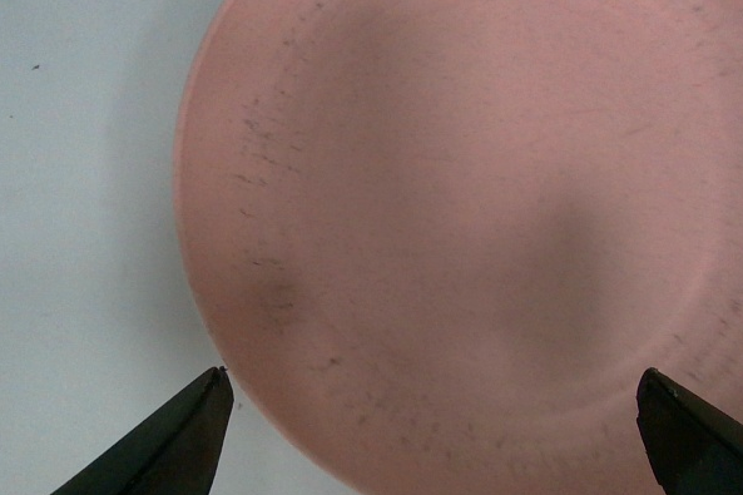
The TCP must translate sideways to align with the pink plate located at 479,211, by 27 millimetres to the right.
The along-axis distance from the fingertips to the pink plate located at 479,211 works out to 85 millimetres.
